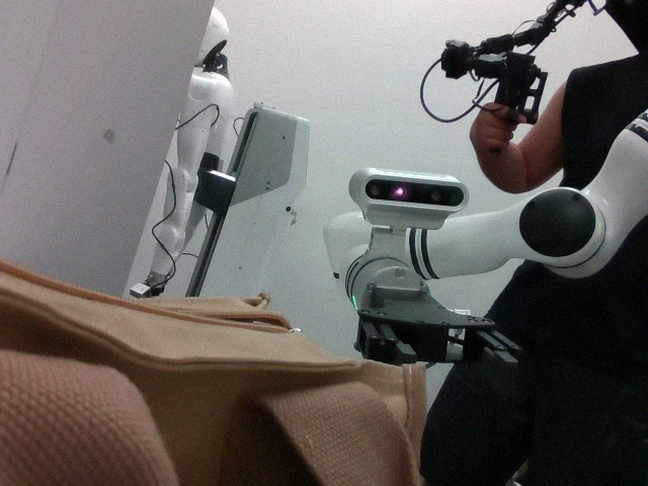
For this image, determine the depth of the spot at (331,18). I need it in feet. Approximately 10.5 feet.
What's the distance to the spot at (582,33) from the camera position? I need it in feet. Approximately 10.0 feet.
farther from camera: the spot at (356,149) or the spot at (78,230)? The spot at (356,149).
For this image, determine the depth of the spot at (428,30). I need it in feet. Approximately 10.4 feet.
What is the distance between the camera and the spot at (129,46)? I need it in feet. Approximately 3.3 feet.
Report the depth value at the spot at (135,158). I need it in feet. Approximately 3.8 feet.
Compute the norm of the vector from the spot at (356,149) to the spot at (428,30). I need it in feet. Approximately 2.3 feet.
